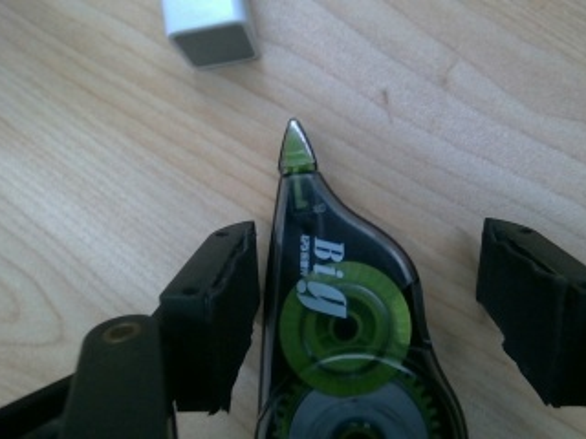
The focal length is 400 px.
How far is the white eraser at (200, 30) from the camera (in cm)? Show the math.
Physical size ≈ 1.9 cm
Endpoints: (167, 35), (249, 25)
Size in the image = √((249 - 167)² + (35 - 25)²) = 83 px
Depth = focal length · physical size / size in the image = 400 · 1.9 / 83 = 9.2 cm
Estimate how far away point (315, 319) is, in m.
0.09
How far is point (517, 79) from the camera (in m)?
0.11
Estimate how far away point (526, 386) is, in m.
0.11
